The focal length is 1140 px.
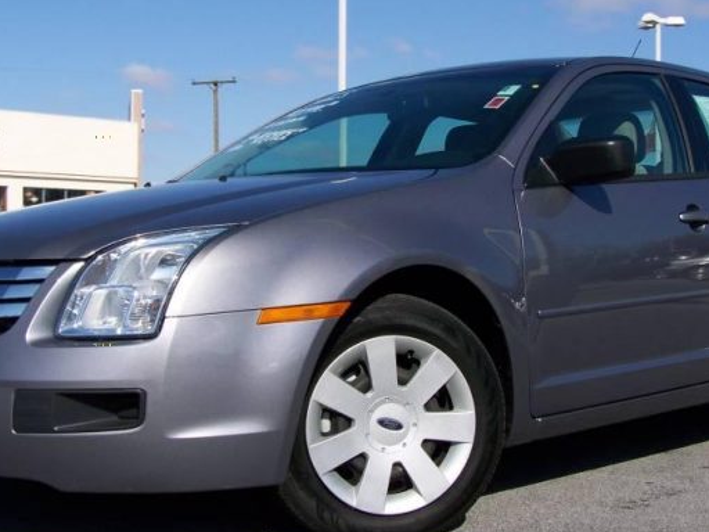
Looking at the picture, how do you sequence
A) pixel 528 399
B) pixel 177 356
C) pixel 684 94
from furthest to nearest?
pixel 684 94 > pixel 528 399 > pixel 177 356

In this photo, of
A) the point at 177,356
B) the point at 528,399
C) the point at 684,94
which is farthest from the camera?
the point at 684,94

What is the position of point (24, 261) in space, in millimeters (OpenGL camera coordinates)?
(-954, 14, -3322)

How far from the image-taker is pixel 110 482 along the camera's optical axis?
10.4ft

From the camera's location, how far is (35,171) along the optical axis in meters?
40.7

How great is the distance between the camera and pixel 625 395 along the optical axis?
4.21 metres

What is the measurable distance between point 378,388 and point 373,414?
0.08m

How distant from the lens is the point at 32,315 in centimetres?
322

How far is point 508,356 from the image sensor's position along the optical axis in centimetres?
379

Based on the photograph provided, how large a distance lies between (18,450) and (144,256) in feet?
2.10

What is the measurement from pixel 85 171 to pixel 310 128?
38611 millimetres

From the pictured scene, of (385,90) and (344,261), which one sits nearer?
(344,261)

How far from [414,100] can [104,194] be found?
1.34 metres

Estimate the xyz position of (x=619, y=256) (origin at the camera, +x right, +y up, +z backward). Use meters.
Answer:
(0.96, 0.03, -4.14)

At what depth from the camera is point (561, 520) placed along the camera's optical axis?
3761mm

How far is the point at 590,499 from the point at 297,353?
140 centimetres

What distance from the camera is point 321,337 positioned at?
3.30 metres

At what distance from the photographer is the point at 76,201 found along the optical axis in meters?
4.03

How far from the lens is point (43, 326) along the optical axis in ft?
10.5

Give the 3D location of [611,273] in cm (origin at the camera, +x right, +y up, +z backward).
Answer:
(92, -3, -410)

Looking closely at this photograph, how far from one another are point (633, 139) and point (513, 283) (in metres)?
1.14

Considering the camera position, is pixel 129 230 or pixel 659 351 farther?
pixel 659 351

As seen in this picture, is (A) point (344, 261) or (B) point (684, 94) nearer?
(A) point (344, 261)
